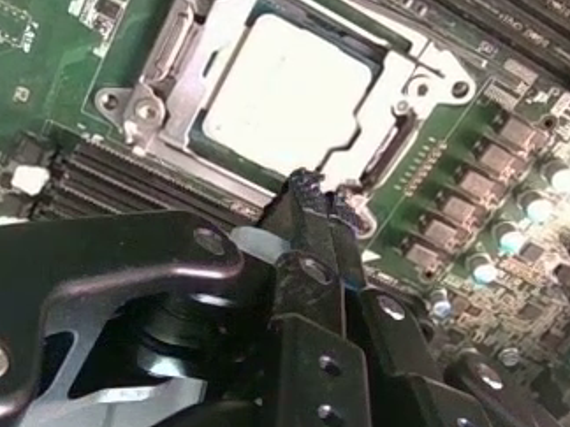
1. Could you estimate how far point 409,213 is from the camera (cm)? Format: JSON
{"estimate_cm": 24.2}
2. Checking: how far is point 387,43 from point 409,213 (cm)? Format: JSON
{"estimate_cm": 6.1}
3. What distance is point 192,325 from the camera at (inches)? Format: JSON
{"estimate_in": 4.2}
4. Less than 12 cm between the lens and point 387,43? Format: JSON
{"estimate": false}
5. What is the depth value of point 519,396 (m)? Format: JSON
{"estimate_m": 0.114}
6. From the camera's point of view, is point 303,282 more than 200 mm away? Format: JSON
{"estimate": false}
